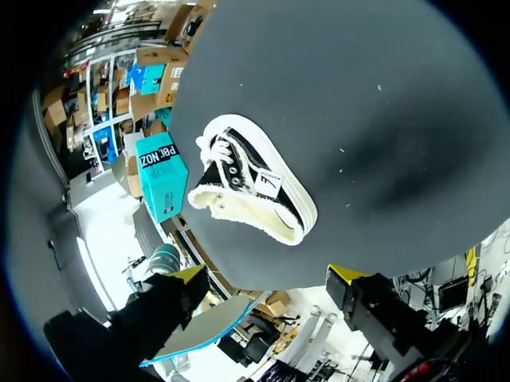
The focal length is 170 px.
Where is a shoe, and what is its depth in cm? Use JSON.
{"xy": [250, 191], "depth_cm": 21.3}
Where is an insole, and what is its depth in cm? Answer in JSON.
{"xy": [200, 329], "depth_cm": 16.2}
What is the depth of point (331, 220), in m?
0.241
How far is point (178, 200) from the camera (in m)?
0.645
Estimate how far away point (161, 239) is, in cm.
275.1
